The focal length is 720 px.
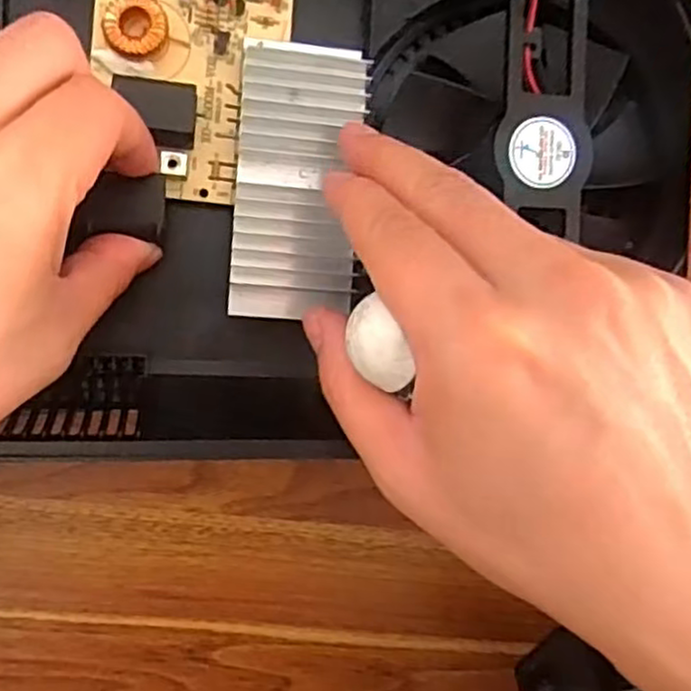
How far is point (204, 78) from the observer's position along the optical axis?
10.28 inches

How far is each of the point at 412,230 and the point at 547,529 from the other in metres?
0.085

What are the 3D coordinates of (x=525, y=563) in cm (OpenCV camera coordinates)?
(4.6, 5.7, 19.1)

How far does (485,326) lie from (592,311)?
0.026 meters

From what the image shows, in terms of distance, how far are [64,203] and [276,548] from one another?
7.16 inches

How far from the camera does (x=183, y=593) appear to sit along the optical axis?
0.299 meters

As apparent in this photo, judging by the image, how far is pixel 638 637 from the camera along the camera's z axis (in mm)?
191

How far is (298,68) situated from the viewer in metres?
0.261

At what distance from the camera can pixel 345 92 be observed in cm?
26.4

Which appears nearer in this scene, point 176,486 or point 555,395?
point 555,395

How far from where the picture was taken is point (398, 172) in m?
0.220

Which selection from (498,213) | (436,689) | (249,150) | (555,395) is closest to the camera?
(555,395)

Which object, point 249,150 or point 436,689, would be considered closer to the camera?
point 249,150

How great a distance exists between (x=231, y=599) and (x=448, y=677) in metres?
0.104

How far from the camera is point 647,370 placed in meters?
0.181

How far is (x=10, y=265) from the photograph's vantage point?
173mm

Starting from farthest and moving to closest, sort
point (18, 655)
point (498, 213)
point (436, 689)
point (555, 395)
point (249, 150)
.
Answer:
point (436, 689)
point (18, 655)
point (249, 150)
point (498, 213)
point (555, 395)

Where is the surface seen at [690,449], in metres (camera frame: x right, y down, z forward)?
(0.085, 0.026, 0.186)

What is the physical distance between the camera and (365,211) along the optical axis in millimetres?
207

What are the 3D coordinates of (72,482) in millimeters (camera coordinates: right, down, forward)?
(-113, 57, 289)

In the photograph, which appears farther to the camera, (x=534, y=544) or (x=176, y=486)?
(x=176, y=486)

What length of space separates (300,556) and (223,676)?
60mm

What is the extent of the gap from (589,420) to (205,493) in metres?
0.178
